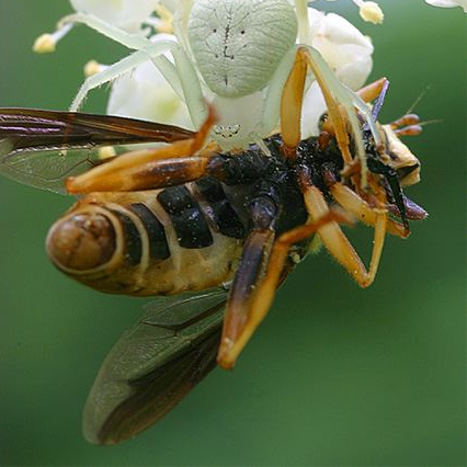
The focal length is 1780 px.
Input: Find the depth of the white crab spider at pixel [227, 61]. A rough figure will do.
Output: Around 0.07 m.
